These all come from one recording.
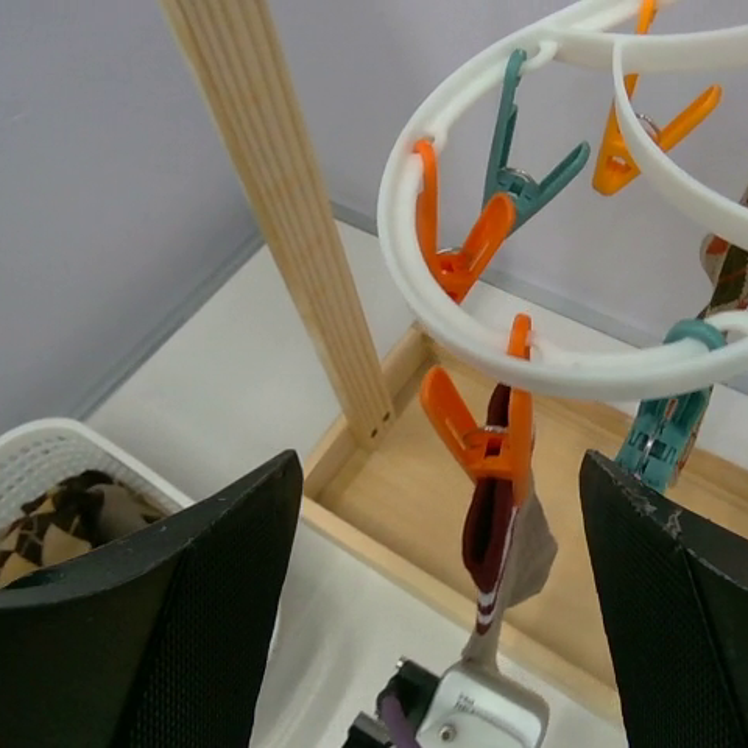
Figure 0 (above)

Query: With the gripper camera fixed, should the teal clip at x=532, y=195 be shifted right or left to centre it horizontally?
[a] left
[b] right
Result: [a]
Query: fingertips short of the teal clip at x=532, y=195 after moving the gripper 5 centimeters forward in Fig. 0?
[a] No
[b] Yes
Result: [b]
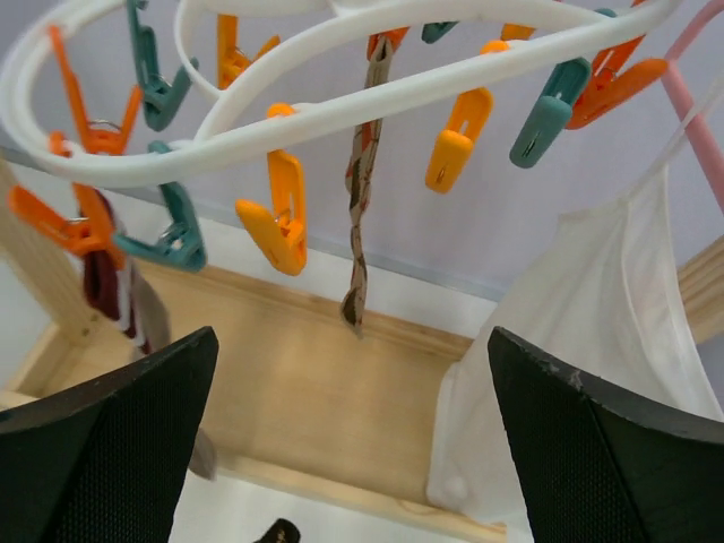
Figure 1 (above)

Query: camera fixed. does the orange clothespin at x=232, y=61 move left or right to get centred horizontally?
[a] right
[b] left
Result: [a]
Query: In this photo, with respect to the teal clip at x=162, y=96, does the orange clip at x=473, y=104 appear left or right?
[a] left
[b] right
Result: [b]
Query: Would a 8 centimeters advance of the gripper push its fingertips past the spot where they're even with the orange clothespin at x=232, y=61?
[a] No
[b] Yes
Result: [a]
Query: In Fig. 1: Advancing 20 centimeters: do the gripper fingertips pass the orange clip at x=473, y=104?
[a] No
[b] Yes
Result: [b]
